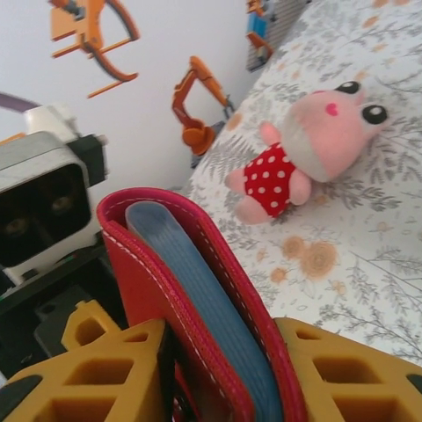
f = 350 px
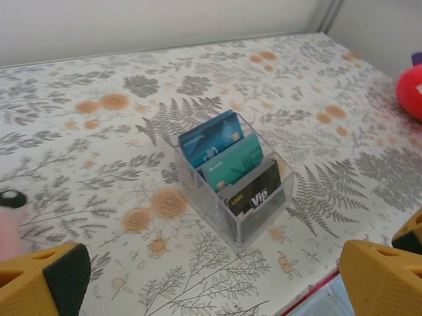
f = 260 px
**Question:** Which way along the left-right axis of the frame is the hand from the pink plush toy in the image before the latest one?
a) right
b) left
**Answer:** b)

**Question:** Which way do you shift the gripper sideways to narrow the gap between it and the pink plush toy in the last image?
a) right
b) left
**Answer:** b)

